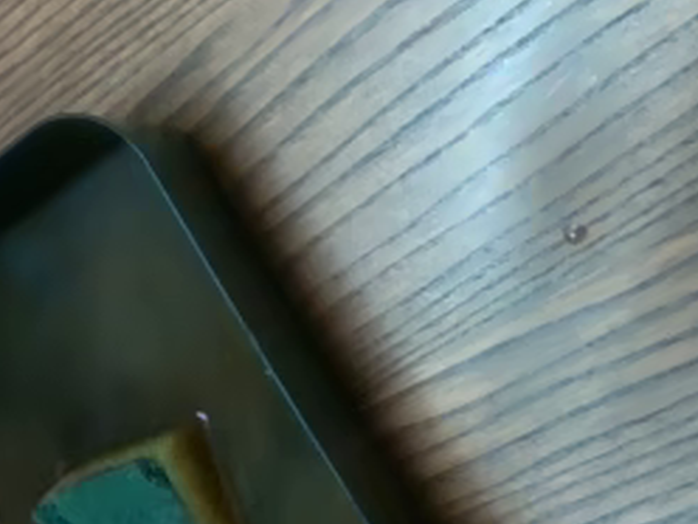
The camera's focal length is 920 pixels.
measured depth of the spot at pixel 662,181 (centimeters): 23.9
depth reading for the spot at pixel 251,57 (centimeters): 27.1
the spot at pixel 491,1 z distance from camera (centimeters): 24.4
the spot at pixel 648,480 distance from the spot at pixel 491,1 (centimeters): 14.3
the spot at pixel 316,370 distance from viewpoint (centimeters): 27.9
